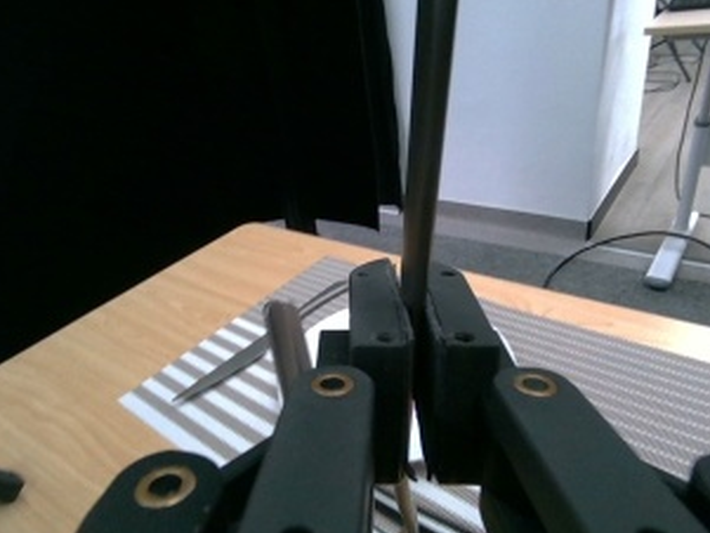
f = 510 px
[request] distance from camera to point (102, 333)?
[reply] About 58.3 cm.
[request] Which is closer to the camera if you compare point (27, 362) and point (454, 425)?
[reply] Point (454, 425).
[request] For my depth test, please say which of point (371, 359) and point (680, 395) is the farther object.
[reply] Point (680, 395).
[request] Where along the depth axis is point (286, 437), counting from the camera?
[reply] About 6.1 cm.
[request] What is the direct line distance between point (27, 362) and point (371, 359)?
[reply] About 60.3 cm.
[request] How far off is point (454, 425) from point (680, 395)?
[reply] About 39.9 cm.
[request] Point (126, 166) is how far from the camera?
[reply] About 124.8 cm.
